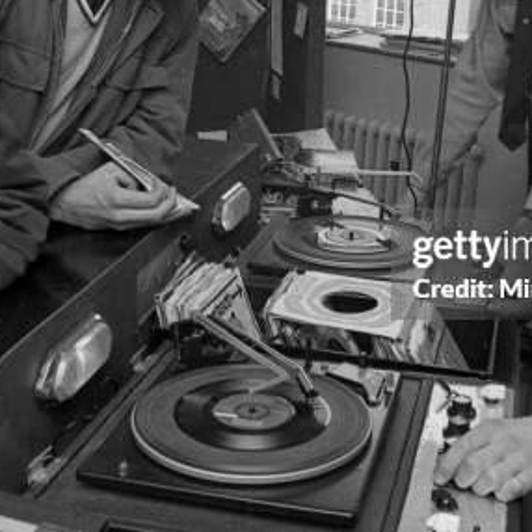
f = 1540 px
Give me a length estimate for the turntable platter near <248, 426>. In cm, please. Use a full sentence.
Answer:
The length of the turntable platter near <248, 426> is about 27 centimeters.
